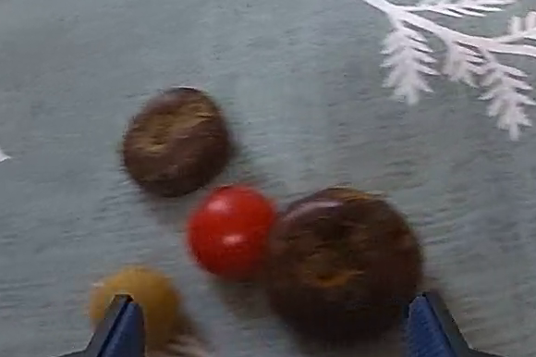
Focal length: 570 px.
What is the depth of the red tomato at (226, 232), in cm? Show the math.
True span ≈ 2.9 cm
Edges: (212, 275), (243, 185)
Span in the image = √((243 − 212)² + (275 − 185)²) = 95 px
Depth = focal length × true span / span in the image = 570 × 2.9 / 95 = 17.4 cm
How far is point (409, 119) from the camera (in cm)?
20.1
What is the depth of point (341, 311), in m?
0.144
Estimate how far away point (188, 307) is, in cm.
17.7
